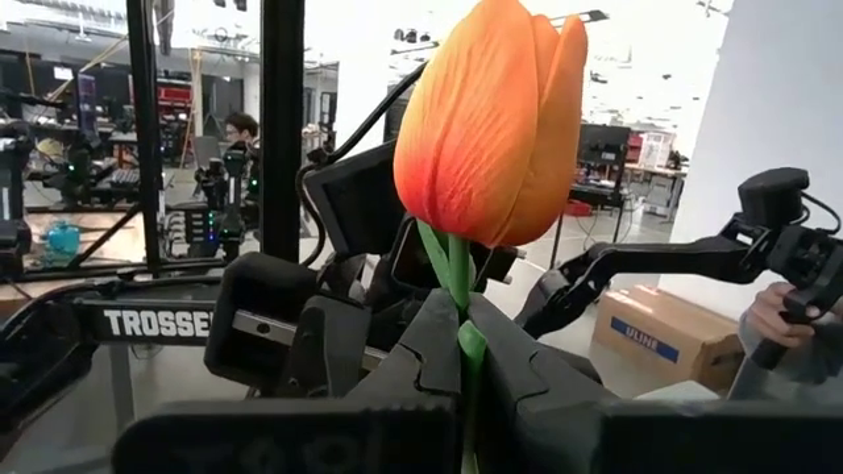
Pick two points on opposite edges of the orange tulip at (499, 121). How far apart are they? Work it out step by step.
Real size ~ 3.5 cm
Edge pixels: (412, 97), (577, 144)
Size in pixels = sqrt((577 - 412)**2 + (144 - 97)**2) = 172 px
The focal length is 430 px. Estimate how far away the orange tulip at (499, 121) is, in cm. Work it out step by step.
Depth = focal length * real size / size in pixels = 430 * 3.5 / 172 = 8.8 cm
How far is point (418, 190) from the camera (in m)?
0.091
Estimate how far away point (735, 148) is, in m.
2.604
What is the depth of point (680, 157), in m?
4.012
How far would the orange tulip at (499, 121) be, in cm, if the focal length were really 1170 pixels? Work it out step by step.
Depth = focal length * real size / size in pixels = 1170 * 3.5 / 172 = 23.8 cm
